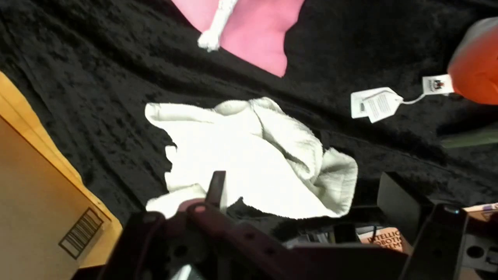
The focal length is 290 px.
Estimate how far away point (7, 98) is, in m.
0.394
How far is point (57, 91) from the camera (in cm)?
36.7
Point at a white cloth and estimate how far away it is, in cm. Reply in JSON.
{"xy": [241, 155], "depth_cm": 33.2}
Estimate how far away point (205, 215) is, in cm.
11.1
